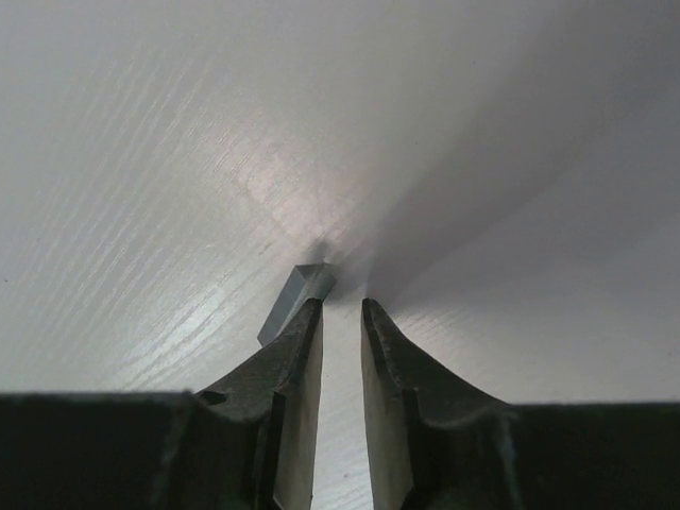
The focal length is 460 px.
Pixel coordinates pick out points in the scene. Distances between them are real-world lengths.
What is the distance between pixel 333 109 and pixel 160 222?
7.4 centimetres

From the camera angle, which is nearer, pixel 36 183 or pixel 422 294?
pixel 422 294

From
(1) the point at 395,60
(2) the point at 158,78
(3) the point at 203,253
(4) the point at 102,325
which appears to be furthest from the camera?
(4) the point at 102,325

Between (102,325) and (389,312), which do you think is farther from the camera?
(102,325)

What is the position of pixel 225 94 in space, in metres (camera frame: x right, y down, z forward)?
(-0.033, -0.046, 0.130)

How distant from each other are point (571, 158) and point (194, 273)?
125mm

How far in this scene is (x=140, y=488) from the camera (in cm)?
3.0

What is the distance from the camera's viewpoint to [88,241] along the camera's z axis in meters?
0.172

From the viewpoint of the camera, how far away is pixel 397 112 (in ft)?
0.392

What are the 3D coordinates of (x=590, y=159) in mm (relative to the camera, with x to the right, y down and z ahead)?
(62, -24, 112)

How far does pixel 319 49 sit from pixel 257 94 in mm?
22

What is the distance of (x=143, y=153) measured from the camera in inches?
5.80

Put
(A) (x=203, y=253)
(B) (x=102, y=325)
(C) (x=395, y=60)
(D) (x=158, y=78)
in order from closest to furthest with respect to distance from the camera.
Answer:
(C) (x=395, y=60)
(D) (x=158, y=78)
(A) (x=203, y=253)
(B) (x=102, y=325)

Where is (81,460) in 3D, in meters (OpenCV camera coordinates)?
(-0.018, 0.014, 0.031)

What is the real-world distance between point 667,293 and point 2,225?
23.1 centimetres

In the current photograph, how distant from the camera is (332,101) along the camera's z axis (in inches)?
4.84

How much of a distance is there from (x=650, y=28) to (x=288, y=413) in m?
0.108

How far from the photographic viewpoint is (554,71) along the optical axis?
0.105 metres

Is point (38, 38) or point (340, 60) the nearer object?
point (340, 60)

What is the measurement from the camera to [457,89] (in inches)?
4.45

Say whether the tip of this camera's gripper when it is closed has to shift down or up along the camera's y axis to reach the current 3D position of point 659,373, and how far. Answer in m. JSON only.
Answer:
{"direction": "down", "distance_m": 0.018}

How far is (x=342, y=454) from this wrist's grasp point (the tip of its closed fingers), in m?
0.074

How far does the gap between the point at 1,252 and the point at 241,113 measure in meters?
0.131

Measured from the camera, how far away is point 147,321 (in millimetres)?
182

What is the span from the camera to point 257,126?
0.434ft

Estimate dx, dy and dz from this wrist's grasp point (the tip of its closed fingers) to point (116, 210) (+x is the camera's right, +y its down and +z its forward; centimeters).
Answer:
(-7.9, -3.3, 1.2)

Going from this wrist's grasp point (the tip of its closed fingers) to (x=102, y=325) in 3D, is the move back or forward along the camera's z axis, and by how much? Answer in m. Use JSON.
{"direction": "forward", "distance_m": 0.042}
